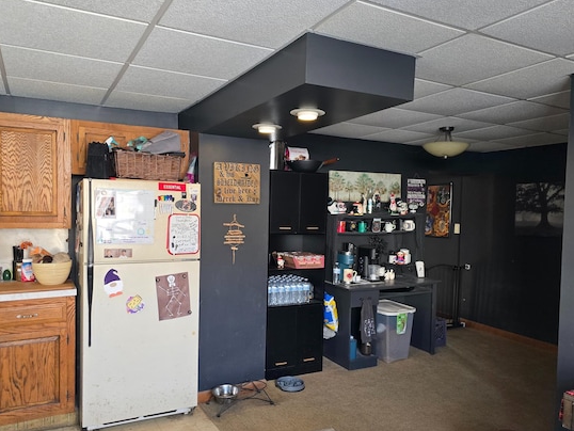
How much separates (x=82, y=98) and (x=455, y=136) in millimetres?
3651

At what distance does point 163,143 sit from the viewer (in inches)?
131

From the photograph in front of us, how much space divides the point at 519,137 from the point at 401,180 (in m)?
1.35

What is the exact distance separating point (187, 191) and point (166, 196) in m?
0.16

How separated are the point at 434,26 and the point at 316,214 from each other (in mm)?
2388

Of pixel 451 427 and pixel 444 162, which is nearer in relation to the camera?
pixel 451 427

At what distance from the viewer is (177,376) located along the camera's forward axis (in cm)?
322

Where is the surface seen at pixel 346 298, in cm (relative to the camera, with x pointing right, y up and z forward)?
(57, -80, 434)

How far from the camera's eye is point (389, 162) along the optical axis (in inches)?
218

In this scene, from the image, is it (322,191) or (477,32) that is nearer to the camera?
(477,32)

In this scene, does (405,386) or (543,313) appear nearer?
(405,386)

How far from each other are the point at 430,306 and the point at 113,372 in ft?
11.0

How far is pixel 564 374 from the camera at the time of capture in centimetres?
268

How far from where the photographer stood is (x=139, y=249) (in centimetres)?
308

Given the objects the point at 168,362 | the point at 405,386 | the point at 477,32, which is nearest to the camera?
the point at 477,32

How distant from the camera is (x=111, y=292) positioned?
2.99 metres

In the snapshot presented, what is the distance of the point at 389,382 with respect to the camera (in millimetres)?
4061

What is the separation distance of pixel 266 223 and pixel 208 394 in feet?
4.83

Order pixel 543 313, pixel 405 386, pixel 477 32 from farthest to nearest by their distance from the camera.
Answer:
pixel 543 313 → pixel 405 386 → pixel 477 32

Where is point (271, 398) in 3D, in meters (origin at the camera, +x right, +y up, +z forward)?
(-0.13, -1.48, 3.61)

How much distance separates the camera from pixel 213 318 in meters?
3.64

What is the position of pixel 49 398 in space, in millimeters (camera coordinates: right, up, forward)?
(-1610, -1241, 2974)

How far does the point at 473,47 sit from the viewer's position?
2.33 meters
